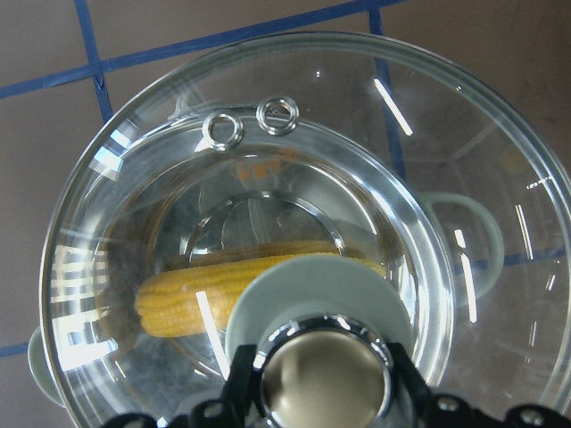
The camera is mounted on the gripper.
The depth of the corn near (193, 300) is 25.5 cm.
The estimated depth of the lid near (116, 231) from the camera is 20.3 cm.
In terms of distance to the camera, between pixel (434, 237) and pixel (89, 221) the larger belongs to pixel (434, 237).
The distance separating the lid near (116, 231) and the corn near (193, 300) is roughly 7.3 cm.
